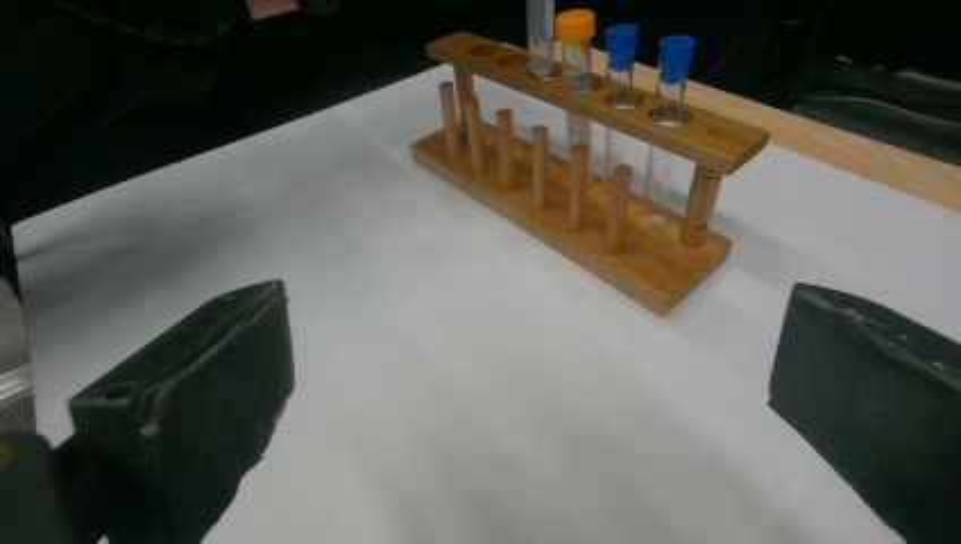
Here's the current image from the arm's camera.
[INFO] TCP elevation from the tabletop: 0.131 m.
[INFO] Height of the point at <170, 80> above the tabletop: 0.113 m.
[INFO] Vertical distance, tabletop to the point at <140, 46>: 0.134 m.
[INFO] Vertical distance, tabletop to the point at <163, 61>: 0.124 m.
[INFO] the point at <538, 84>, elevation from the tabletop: 0.085 m.
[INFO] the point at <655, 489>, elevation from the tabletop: 0.000 m.
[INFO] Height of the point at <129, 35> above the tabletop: 0.141 m.
